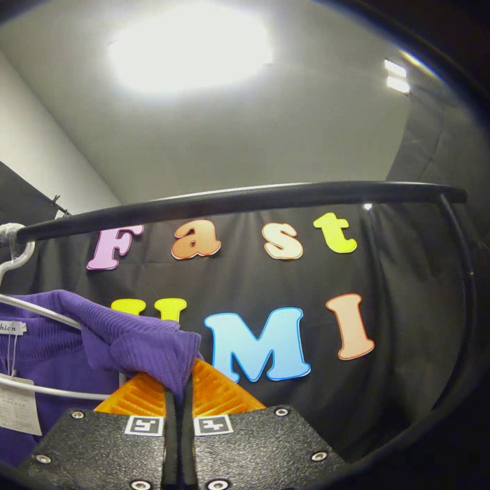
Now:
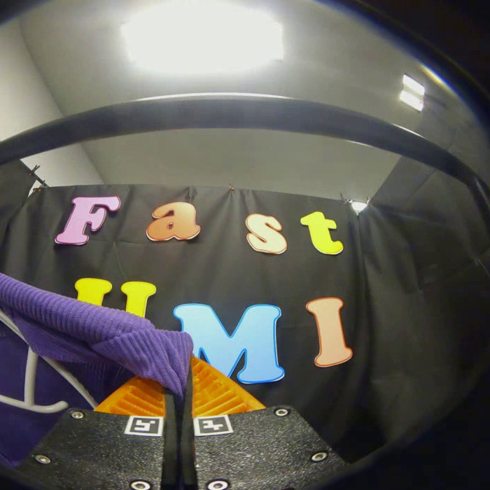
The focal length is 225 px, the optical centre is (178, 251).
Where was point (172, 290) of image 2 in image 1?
[201, 303]
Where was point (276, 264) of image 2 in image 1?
[294, 269]
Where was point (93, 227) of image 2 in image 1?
[121, 251]
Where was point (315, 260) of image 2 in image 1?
[331, 260]
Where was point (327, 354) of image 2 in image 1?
[349, 347]
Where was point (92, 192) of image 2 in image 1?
[114, 217]
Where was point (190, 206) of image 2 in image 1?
[209, 223]
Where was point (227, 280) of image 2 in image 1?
[250, 288]
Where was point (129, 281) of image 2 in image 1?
[161, 298]
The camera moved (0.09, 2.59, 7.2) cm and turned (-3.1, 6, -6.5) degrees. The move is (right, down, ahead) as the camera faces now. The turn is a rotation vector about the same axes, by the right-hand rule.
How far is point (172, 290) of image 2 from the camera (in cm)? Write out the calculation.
Match in image 1: (201, 303)
Lens distortion: too large to triangulate
Depth by eye ≈ 73.6 cm
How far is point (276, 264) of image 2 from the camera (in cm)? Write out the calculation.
Match in image 1: (294, 269)
Lens distortion: too large to triangulate
Depth by eye ≈ 76.4 cm
